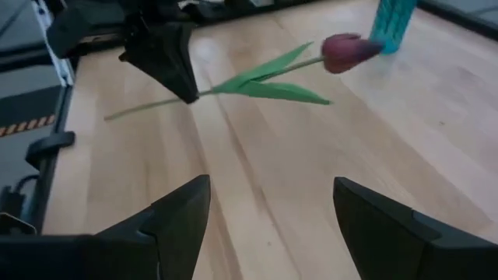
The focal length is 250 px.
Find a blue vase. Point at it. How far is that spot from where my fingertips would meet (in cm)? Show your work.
Where the fingertips would meet: at (274, 184), depth ~ 10.9 cm
Blue vase: at (384, 26), depth ~ 41.3 cm
Forward = object depth - fingertip depth = 41.3 - 10.9 = 30.4 cm
Right of the fingertips ~ 21.3 cm
Down from the fingertips ~ -21.0 cm
Straight-line distance = sqrt(forward**2 + right**2 + down**2) = sqrt(30.4**2 + 21.3**2 + (-21.0)**2) = 42.6 cm
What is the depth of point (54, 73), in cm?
47.1
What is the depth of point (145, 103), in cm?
39.1
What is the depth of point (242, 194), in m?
0.27
